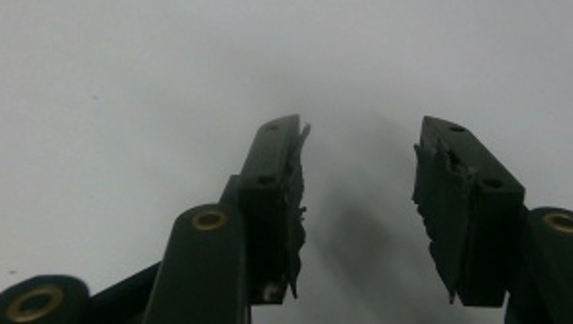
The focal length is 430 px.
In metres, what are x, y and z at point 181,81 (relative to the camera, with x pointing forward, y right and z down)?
(0.146, -0.035, -0.027)

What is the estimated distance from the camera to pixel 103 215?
128mm

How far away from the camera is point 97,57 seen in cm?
15.0

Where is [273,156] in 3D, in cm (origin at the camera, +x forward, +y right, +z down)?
(8.4, -0.2, -0.1)

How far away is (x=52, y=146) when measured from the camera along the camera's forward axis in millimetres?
137

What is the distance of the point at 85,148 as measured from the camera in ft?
0.447

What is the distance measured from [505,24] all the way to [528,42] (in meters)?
0.011

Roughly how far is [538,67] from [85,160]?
0.515 ft

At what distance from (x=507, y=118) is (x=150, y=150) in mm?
117

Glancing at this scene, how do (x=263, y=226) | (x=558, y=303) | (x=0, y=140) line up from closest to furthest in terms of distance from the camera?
(x=558, y=303)
(x=263, y=226)
(x=0, y=140)

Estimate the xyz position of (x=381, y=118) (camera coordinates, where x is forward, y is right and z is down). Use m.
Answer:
(0.138, 0.032, -0.014)

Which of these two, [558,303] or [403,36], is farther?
[403,36]

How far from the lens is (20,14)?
158mm

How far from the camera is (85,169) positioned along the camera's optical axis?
0.438 feet

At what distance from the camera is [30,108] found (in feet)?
0.467

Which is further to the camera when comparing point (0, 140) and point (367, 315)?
point (0, 140)

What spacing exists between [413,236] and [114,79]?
10.9 cm

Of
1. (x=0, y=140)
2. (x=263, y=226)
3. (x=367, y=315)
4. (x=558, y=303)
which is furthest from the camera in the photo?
(x=0, y=140)

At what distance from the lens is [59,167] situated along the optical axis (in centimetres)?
13.4

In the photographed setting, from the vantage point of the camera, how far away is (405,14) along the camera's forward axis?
0.512 ft

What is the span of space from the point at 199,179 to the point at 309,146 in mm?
35

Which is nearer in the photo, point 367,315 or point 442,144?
point 442,144

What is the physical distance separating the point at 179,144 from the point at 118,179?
0.020 m
